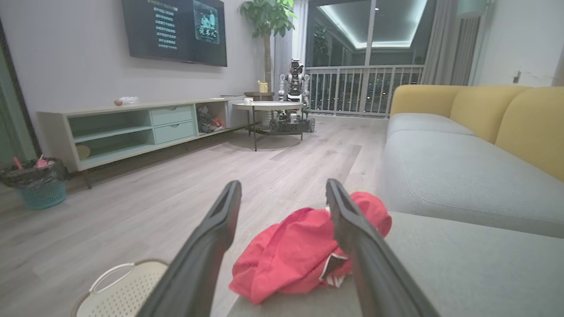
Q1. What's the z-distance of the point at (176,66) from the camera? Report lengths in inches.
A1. 84.3 inches

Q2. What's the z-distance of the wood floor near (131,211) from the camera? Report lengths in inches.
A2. 46.5 inches

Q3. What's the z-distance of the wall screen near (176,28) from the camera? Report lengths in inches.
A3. 78.5 inches

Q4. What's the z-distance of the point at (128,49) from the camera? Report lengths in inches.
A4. 66.7 inches

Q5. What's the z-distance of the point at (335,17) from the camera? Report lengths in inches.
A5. 143.0 inches

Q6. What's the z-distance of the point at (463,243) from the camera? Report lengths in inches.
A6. 14.7 inches

